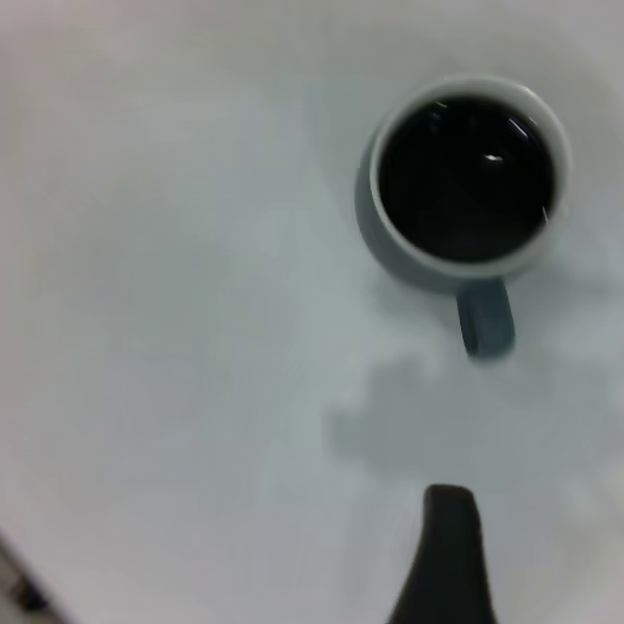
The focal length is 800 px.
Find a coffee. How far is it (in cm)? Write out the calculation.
Location: (467, 183)
Edges: (378, 179), (553, 179)
Apparent size = 553 - 378 = 175 px
Actual size ≈ 7.6 cm
Depth = focal length * actual size / apparent size = 800 * 7.6 / 175 = 34.7 cm
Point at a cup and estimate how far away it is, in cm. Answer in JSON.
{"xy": [478, 283], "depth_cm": 34.3}
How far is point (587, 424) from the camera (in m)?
0.417
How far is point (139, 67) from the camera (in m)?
0.417
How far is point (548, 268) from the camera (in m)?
0.415
